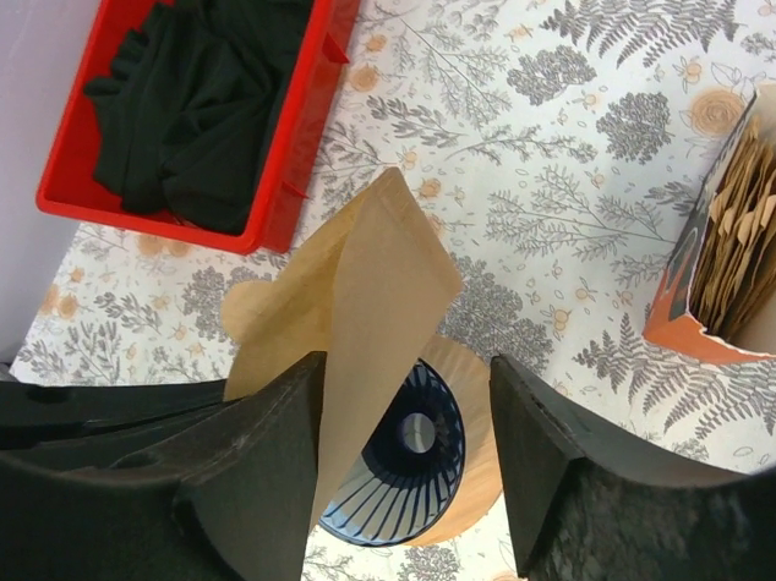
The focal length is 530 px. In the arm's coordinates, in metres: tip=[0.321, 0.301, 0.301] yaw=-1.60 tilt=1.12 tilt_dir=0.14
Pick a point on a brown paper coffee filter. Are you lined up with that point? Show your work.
Brown paper coffee filter: at (358, 299)
Going straight down, the gripper lands at: (539, 395)
Error right in the picture ≈ -0.006 m
Error up in the picture ≈ 0.015 m
Picture right, in the arm's axes = (cos(yaw), sin(yaw)) = (cos(-1.60), sin(-1.60)) = (-0.029, -1.000)
Picture up, in the arm's axes = (-sin(yaw), cos(yaw)) = (1.000, -0.029)
Move = error right × picture right + error up × picture up = -0.006 × (-0.029, -1.000) + 0.015 × (1.000, -0.029) = (0.015, 0.006) m
New position = tip + move = (0.321, 0.301) + (0.015, 0.006) = (0.336, 0.307) m
Length of the move = √(0.015² + 0.006²) = 0.016 m
Lined up (within 0.02 m)? 0.016 < 0.02, so yes
